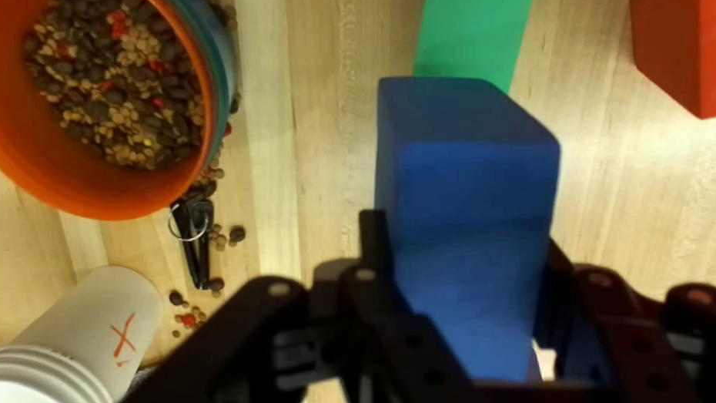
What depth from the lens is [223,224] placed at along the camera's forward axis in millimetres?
348

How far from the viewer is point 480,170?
0.407 ft

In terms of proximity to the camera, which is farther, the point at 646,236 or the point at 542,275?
the point at 646,236

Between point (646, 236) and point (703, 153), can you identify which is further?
point (646, 236)

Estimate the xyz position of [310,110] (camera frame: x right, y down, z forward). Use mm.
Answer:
(-26, -49, 305)

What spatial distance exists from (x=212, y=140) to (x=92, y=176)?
0.081 metres

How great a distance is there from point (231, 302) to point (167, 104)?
17.6 centimetres

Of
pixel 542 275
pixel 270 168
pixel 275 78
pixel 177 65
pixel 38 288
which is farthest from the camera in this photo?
pixel 38 288

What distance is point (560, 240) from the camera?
0.324 meters

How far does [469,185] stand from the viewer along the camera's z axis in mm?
125

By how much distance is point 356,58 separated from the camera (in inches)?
11.32

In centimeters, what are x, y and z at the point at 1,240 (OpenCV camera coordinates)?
(-24.2, 2.7, 38.1)

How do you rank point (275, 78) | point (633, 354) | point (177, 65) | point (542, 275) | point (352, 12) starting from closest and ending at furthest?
point (633, 354) < point (542, 275) < point (177, 65) < point (352, 12) < point (275, 78)

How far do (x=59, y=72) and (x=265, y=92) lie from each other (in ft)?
0.329

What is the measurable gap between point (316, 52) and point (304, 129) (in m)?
0.044

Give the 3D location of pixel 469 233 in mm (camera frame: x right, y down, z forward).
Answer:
(25, 7, 130)

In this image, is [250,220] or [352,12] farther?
[250,220]

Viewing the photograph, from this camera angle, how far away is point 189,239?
1.133 ft

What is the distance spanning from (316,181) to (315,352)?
8.40 inches

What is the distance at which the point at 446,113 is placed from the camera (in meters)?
0.146

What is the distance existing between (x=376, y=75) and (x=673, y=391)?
228 millimetres

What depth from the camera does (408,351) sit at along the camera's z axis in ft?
0.306

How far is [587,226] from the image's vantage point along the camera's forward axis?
0.318 metres
